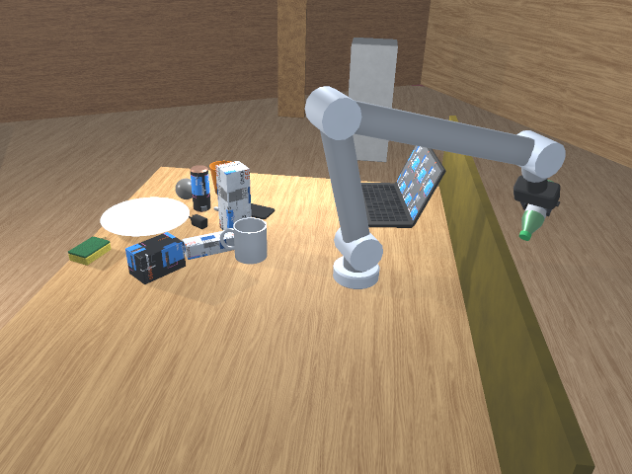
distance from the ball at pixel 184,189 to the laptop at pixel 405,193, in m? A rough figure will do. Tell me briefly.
0.7 m
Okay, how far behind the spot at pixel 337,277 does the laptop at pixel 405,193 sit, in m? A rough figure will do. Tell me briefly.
Around 0.4 m deeper.
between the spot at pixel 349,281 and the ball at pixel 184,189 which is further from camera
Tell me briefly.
The more distant is the ball at pixel 184,189.
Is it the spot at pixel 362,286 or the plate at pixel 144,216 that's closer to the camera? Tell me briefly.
The nearer one is the spot at pixel 362,286.
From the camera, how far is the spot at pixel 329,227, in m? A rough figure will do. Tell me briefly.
Close to 1.6 m.
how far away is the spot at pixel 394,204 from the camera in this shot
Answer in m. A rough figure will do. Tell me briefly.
About 1.7 m from the camera.
